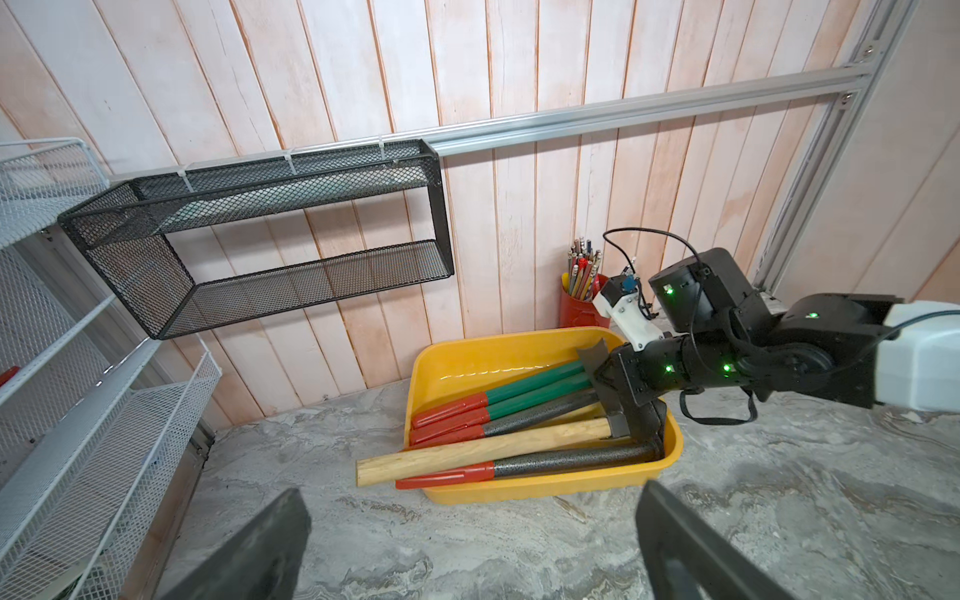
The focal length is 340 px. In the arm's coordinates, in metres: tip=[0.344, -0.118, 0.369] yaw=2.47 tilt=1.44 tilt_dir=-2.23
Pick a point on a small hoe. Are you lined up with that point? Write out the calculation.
Small hoe: at (483, 446)
Spot straight below the gripper: below the image
Error right in the image ~ -0.013 m
Error up in the image ~ 0.196 m
Image right, in the arm's axes = (cos(yaw), sin(yaw)) = (cos(2.47), sin(2.47)) = (-0.783, 0.622)
Image up, in the arm's axes = (-sin(yaw), cos(yaw)) = (-0.622, -0.783)
Move = error right * image right + error up * image up = -0.013 * (-0.783, 0.622) + 0.196 * (-0.622, -0.783) = (-0.112, -0.162) m
New position = tip + move = (0.344, -0.118) + (-0.112, -0.162) = (0.232, -0.280) m
Distance to move = sqrt((-0.112)**2 + (-0.162)**2) = 0.197 m
Lined up (within 0.02 m)? 0.197 >= 0.02, so no
